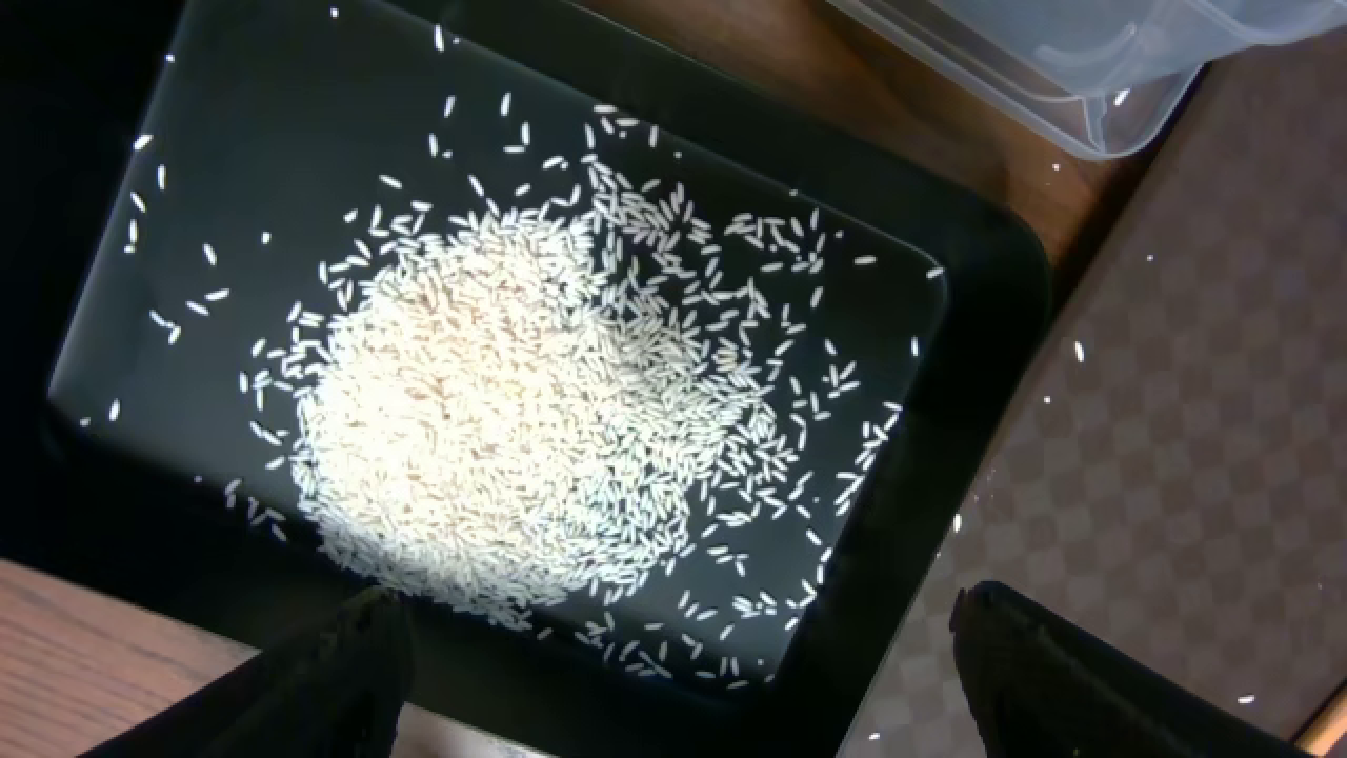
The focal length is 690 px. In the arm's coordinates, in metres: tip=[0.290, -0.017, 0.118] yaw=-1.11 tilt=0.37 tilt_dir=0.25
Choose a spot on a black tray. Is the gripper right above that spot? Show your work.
Black tray: pixel (207, 575)
Spot straight below the gripper: (643, 450)
Error right in the image ≈ -0.128 m
Error up in the image ≈ -0.035 m
Image right, in the arm's axes = (cos(yaw), sin(yaw)) = (cos(-1.11), sin(-1.11)) = (0.445, -0.896)
Image up, in the arm's axes = (-sin(yaw), cos(yaw)) = (0.896, 0.445)
Move = error right × image right + error up × image up = -0.128 × (0.445, -0.896) + (-0.035) × (0.896, 0.445) = (-0.088, 0.099) m
Target = tip + move = (0.290, -0.017) + (-0.088, 0.099) = (0.202, 0.082) m
Length of the move = √((-0.088)² + 0.099²) = 0.132 m
Lined up (within 0.02 m)? 0.132 ≥ 0.02, so no
